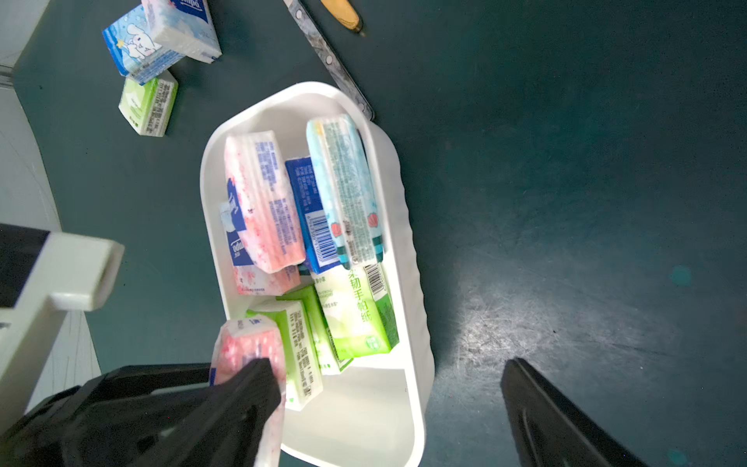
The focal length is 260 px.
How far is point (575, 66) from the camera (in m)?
0.15
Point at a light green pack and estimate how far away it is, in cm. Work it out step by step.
Location: (333, 365)
Endpoints: (294, 291), (342, 370)
Span in the image = sqrt((342 - 294)^2 + (370 - 291)^2) = 92 px
Physical span ≈ 7.5 cm
Depth = focal length * physical span / span in the image = 260 * 7.5 / 92 = 21.2 cm
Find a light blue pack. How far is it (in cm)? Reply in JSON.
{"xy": [144, 59], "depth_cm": 26.9}
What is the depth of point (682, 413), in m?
0.15
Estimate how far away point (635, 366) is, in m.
0.16
